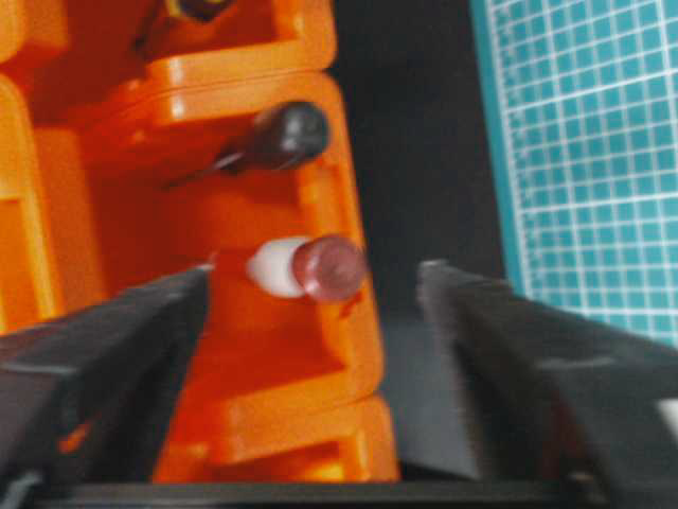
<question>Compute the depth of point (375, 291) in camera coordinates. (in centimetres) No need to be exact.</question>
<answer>42 cm</answer>
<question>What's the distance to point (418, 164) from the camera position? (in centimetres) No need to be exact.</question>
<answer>38 cm</answer>
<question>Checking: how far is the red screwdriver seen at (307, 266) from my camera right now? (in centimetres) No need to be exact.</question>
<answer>18 cm</answer>
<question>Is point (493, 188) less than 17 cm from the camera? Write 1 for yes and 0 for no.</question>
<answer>0</answer>
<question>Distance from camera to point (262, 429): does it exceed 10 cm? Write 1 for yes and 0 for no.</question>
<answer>1</answer>
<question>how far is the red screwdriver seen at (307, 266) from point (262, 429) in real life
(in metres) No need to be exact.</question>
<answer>0.06 m</answer>
